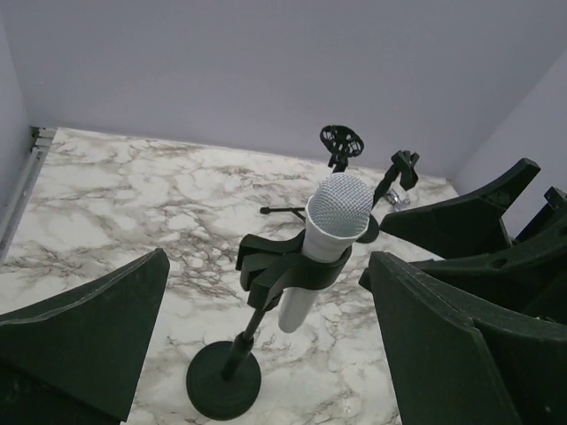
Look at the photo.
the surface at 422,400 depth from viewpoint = 9.6 cm
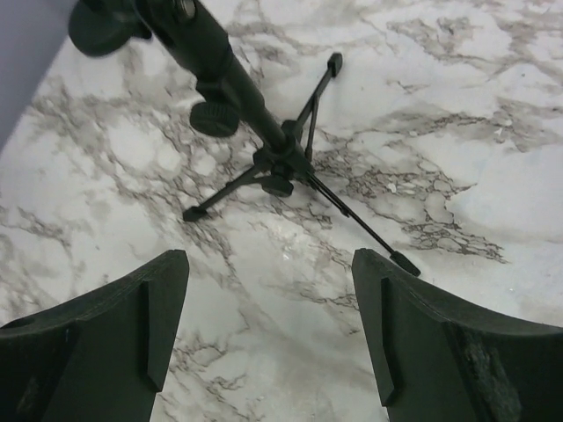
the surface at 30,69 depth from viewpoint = 45.6 cm
